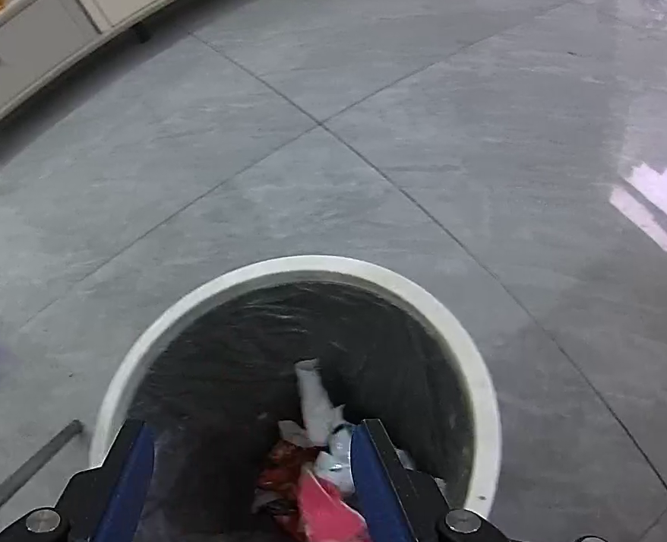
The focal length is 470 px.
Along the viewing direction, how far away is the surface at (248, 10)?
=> 1296 mm
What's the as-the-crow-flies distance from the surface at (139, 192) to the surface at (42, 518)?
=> 881 mm
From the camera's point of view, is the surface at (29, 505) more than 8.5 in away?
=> yes
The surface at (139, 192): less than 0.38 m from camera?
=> no
